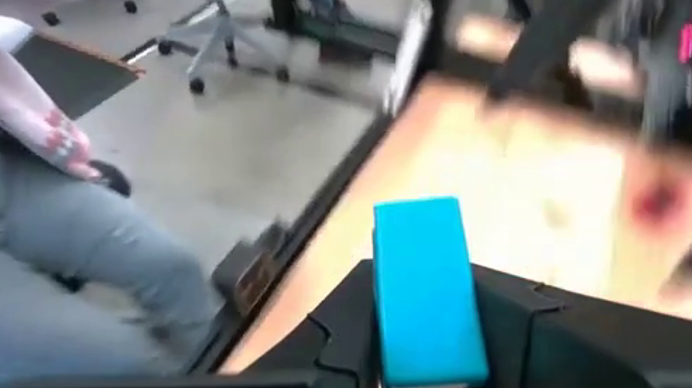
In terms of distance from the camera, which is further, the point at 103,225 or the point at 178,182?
the point at 178,182

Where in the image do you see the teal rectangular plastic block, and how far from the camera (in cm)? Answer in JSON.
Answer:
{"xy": [425, 320], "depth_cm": 7.5}

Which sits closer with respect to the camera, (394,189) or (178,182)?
(394,189)

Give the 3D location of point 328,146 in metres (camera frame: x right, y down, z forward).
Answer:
(-0.068, -0.191, 1.839)

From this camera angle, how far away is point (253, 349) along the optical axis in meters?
0.397

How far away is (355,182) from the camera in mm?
534

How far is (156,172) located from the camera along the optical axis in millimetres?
1743

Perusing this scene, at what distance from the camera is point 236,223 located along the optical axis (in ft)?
5.163

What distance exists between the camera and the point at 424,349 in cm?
7.3

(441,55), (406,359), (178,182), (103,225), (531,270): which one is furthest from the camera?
(178,182)

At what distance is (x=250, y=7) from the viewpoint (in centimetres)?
249.1

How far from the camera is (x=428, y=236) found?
0.084m

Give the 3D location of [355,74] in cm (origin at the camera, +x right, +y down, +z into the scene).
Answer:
(4.6, -56.7, 218.1)

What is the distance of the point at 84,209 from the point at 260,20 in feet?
5.739

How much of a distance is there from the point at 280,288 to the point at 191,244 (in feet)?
3.829

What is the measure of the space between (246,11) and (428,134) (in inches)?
82.23

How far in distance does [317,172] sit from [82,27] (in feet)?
5.554

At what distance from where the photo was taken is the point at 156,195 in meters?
1.665
